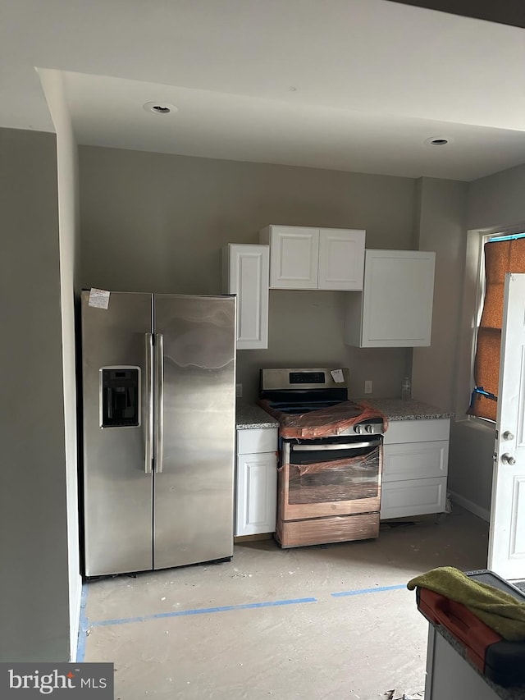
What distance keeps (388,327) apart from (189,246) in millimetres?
1597

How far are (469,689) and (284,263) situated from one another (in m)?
2.72

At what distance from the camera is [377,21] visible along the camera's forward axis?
1.24 metres

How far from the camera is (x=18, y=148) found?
1990 millimetres

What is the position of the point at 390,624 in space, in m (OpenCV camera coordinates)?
(0.68, 1.45, 2.68)

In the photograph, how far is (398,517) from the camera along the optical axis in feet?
12.1

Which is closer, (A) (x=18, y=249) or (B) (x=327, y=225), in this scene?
(A) (x=18, y=249)

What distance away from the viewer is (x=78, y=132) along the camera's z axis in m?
3.13

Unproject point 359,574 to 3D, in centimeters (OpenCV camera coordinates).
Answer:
(60, 139, 314)

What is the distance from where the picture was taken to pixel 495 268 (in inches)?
156

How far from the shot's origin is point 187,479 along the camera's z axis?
10.2 ft

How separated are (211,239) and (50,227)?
5.81ft

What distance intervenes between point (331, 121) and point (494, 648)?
8.66 feet

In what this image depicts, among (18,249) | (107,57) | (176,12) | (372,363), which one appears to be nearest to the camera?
(176,12)

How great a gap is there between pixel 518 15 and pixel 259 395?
2934 mm

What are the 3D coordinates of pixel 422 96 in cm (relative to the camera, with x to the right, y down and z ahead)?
(56, -88, 176)

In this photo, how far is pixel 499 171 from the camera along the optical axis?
12.3 feet

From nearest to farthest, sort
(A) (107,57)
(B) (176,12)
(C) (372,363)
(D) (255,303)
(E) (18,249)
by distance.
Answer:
1. (B) (176,12)
2. (A) (107,57)
3. (E) (18,249)
4. (D) (255,303)
5. (C) (372,363)

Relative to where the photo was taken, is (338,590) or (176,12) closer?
(176,12)

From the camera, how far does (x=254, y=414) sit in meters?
3.55

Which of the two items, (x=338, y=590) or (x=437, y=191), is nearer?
(x=338, y=590)

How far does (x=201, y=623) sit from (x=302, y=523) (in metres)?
0.97

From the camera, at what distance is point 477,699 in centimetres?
123
